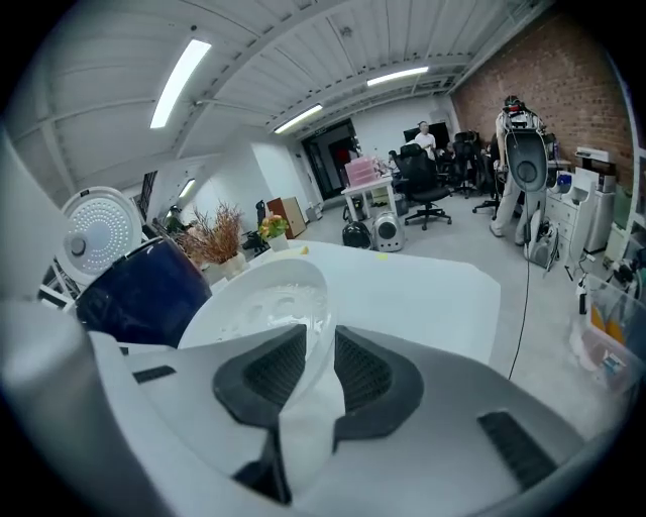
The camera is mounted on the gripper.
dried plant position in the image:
(213,237)
